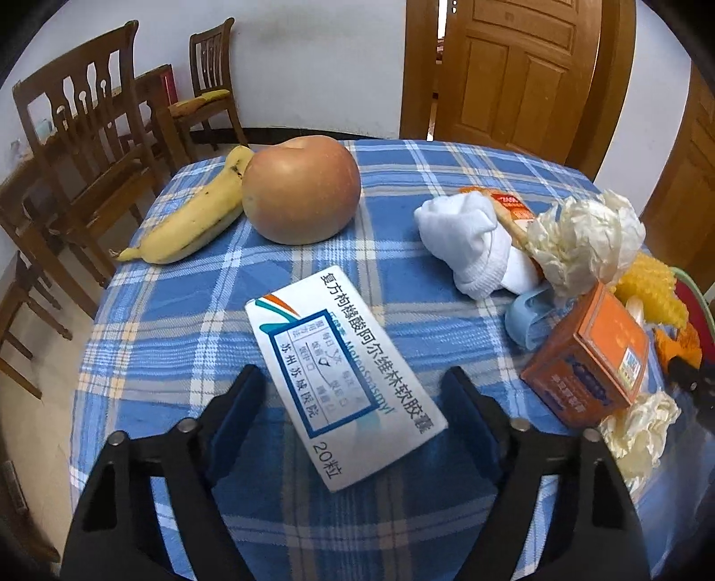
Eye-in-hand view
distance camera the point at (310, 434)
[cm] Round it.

9 centimetres

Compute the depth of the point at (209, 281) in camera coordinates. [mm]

152 millimetres

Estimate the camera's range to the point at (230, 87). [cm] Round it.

110 centimetres

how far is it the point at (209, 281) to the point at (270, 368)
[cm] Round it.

8 centimetres

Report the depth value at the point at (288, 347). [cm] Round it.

11 centimetres

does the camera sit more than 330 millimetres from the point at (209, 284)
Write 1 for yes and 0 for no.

0

